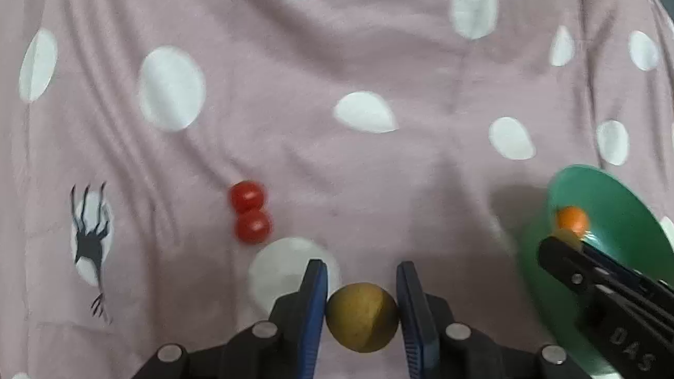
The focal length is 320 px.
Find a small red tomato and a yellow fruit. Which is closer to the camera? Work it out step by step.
Small red tomato: pixel (253, 229), depth ≈ 23.5 cm
Yellow fruit: pixel (362, 314), depth ≈ 10.2 cm
Comparison: 10.2 < 23.5
Closer to the camera: yellow fruit
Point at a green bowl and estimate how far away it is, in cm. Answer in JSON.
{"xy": [625, 232], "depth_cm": 27.5}
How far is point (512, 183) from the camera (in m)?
0.34
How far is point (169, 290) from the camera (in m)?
0.20
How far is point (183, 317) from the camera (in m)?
0.19
